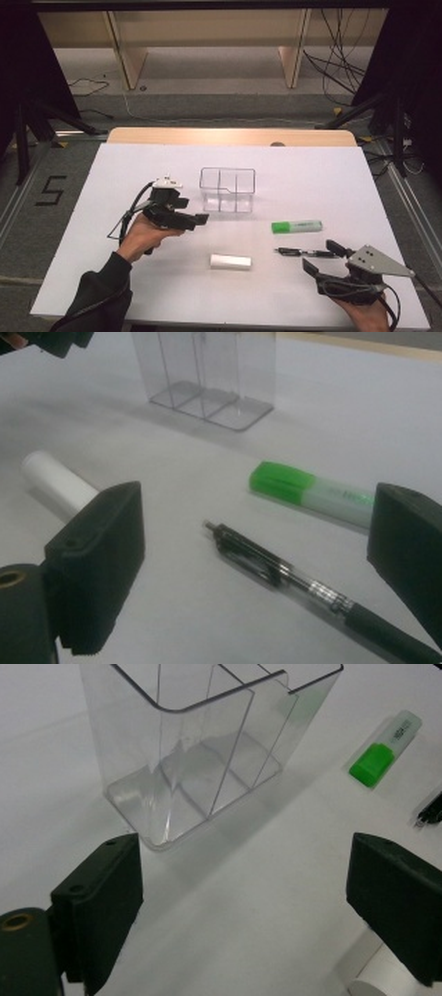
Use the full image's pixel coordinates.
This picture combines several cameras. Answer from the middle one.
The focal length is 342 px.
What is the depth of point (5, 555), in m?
0.214
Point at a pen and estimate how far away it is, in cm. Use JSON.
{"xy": [301, 586], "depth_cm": 17.2}
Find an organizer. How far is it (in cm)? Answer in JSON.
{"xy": [210, 357], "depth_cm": 27.5}
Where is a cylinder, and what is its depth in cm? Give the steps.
Pixel: (58, 483)
Endpoints: (46, 493), (67, 468)
Size in the image = √((67 − 46)² + (493 − 468)²) = 33 px
True size ≈ 2.2 cm
Depth = focal length × true size / size in the image = 342 × 2.2 / 33 = 22.8 cm
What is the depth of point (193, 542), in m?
0.210
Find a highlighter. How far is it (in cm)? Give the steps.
Pixel: (309, 492)
Endpoints: (307, 508), (318, 476)
Size in the image = √((318 − 307)² + (508 − 476)²) = 34 px
True size ≈ 2.3 cm
Depth = focal length × true size / size in the image = 342 × 2.3 / 34 = 23.1 cm
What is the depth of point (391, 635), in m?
0.148
